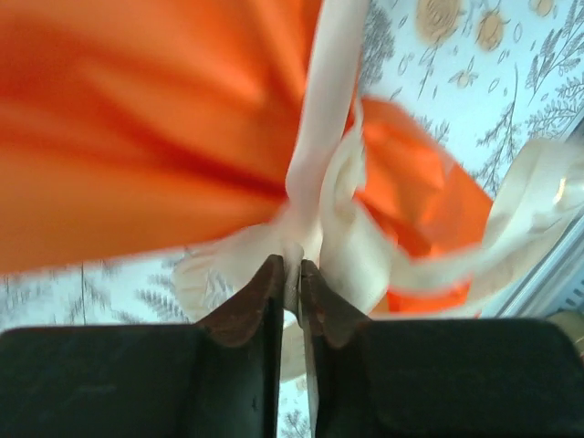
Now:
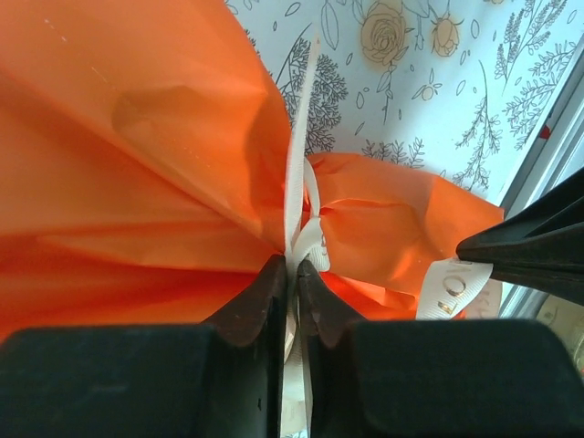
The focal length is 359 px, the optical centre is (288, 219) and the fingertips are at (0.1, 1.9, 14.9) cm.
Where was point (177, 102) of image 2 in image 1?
out of view
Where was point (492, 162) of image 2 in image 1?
[506, 171]
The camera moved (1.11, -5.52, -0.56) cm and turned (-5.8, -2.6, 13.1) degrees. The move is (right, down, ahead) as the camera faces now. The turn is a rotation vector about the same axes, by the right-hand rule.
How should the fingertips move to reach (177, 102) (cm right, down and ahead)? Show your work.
Same point in image 1: out of view, so can't triangulate
Depth: about 13.4 cm
Right of the camera = (x - centre x) * depth / focal length = (177 - 288) * 13.4 / 359 = -4.1 cm
Down from the camera = (y - centre y) * depth / focal length = (102 - 219) * 13.4 / 359 = -4.4 cm
From the fingertips = (right, down, depth) - fingertips = (-4.1, -4.4, 13.4) - (0.1, 1.9, 14.9) = (-4.2, -6.3, -1.5) cm
Would the fingertips close on that exact spot? no
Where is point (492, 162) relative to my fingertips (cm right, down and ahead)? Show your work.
Same point in image 1: (506, 171)
Lens distortion: small
With the camera's turn undone = (506, 171) rotated by (5.8, 2.6, -13.1) degrees = (513, 78)
Parallax in y = 78 - 162 = -84 px
Pixels from centre = 78 - 219 = -141 px
Depth = (focal length * move down - pixels from centre * move ahead) / parallax = (359 * (-5.52) - (-141) * (-0.56)) / (-84) = (-1981.68 - 78.96) / (-84) = -2060.64 / (-84) = 24.5 cm
Right of the camera: about 14.1 cm
Down from the camera: about -3.9 cm
From the fingertips = (right, down, depth) - fingertips = (14.1, -3.9, 24.5) - (0.1, 1.9, 14.9) = (14.0, -5.8, 9.6) cm
Would the fingertips close on that exact spot? no
